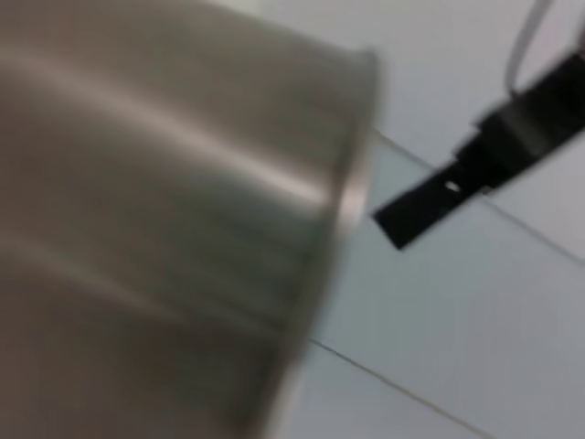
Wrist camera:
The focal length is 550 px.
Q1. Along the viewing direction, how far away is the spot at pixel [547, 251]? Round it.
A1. approx. 29 in

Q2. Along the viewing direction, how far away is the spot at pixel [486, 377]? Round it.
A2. approx. 25 in

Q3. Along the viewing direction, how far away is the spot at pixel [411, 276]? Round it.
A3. approx. 27 in

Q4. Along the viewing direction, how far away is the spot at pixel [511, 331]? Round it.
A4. approx. 28 in

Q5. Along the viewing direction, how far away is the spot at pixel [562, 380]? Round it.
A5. approx. 28 in

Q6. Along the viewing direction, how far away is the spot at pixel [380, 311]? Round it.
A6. approx. 25 in

